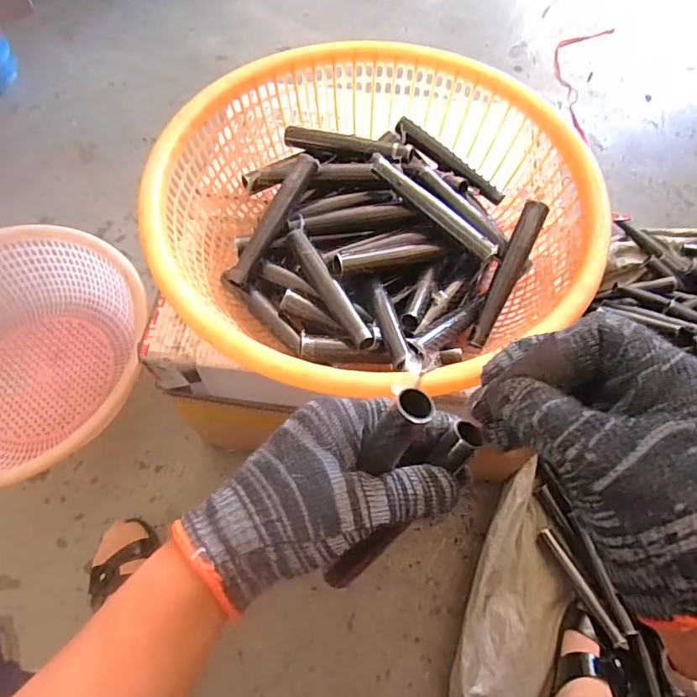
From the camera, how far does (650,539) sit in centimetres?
18.0

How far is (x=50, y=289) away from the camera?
32.83 inches

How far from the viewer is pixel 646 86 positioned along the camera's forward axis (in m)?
1.120

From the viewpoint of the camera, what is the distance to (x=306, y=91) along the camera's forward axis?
1.789 ft

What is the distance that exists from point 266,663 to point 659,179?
1.129 metres

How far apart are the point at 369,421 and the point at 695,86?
134.3cm

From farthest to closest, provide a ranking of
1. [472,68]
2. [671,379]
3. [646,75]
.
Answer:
[646,75] > [472,68] > [671,379]

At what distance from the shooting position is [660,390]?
0.640 ft

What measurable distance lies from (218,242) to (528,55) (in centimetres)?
105.7

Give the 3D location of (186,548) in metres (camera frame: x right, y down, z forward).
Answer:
(-0.067, 0.083, 0.203)

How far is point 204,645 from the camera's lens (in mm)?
207

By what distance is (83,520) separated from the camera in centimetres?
70.3

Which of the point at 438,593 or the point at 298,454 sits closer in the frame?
the point at 298,454

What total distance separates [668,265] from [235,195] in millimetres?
752

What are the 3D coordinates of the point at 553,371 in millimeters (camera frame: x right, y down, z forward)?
(93, 10, 220)

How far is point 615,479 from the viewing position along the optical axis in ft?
0.604

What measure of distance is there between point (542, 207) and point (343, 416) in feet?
1.102

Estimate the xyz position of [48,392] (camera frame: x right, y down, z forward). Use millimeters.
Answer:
(-484, 71, 786)

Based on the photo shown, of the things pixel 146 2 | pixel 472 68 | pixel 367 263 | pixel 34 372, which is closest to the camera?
pixel 367 263

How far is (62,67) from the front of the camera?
1.119 m

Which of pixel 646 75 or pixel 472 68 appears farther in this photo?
pixel 646 75

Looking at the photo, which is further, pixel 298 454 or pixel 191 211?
pixel 191 211

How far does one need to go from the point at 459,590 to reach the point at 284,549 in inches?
21.67
